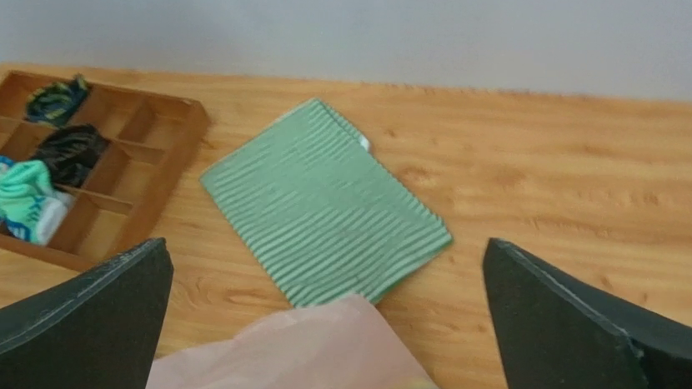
When you look at this picture and think about how far things are from the camera, which would you say is nearer, the spot at (539, 382) or the spot at (607, 50)?
=> The spot at (539, 382) is the nearer one.
Depth reading at the spot at (138, 356)? Measure in inches. Roughly is fine.
=> The spot at (138, 356) sits about 5 inches away.
Estimate the camera's range to the spot at (72, 216). Measure in inches. Roughly is fine.
=> The depth is 26 inches.
in the picture how much farther away the spot at (189, 63) is than the spot at (456, 152)
Measure in inches. Roughly is fine.
=> by 5 inches
